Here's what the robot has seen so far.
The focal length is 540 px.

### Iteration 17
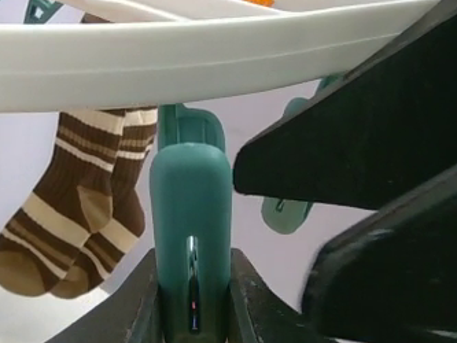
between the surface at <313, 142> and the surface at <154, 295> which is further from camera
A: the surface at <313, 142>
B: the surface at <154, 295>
A
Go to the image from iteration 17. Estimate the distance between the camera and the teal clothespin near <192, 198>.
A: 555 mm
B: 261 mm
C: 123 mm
C
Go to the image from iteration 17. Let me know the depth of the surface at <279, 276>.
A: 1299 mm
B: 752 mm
B

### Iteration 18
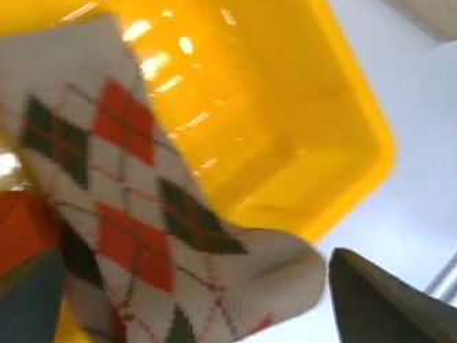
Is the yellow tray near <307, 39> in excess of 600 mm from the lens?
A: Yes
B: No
B
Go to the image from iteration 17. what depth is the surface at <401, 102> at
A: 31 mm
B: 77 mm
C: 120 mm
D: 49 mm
C
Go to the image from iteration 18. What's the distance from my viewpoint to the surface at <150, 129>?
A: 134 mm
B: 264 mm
B

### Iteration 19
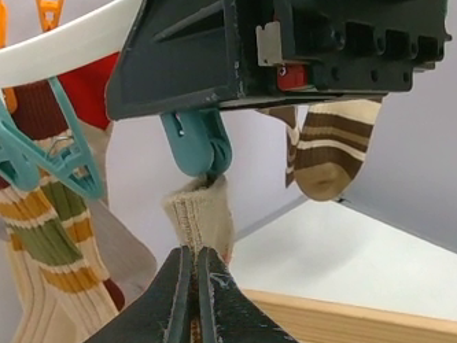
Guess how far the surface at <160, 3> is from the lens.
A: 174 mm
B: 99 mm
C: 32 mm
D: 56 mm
A
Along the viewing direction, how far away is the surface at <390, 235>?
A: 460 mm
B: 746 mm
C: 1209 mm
B

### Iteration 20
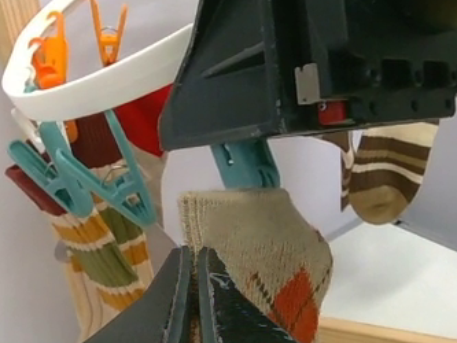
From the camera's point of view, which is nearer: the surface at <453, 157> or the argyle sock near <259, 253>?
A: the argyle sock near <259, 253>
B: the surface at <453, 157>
A
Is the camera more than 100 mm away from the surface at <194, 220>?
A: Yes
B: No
A
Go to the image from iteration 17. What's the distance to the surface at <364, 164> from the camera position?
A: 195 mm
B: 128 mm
B
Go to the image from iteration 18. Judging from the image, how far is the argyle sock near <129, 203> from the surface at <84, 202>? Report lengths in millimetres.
20 mm

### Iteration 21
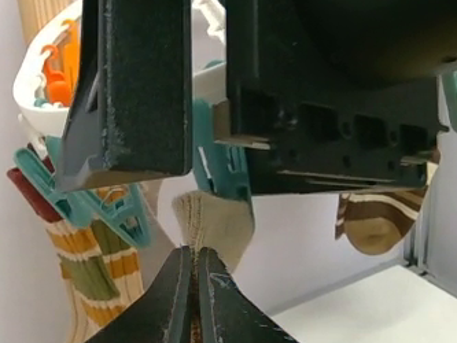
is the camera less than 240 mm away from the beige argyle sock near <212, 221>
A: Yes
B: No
A
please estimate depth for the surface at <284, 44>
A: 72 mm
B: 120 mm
B
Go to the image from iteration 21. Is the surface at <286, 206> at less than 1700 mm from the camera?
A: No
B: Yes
B
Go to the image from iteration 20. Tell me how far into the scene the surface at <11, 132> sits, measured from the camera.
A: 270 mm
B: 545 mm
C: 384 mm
B
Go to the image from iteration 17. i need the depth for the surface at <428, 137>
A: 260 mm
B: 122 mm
B
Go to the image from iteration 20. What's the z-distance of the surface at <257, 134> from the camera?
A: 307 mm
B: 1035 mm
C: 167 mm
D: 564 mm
C
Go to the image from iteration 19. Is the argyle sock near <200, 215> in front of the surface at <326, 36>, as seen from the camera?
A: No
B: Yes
A
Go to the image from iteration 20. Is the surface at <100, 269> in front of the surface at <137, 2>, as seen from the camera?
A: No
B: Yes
B
